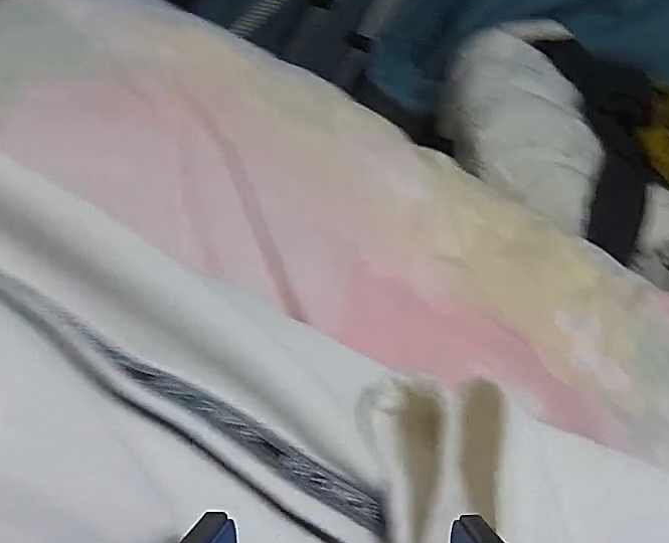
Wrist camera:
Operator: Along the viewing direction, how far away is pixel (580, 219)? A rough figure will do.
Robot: around 113 cm
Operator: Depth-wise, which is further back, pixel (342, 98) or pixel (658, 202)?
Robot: pixel (658, 202)
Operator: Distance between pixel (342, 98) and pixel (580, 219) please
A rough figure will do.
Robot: around 65 cm
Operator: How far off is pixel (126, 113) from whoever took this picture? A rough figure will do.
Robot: around 43 cm
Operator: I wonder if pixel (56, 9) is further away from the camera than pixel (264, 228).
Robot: yes
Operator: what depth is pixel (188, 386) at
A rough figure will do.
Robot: around 27 cm
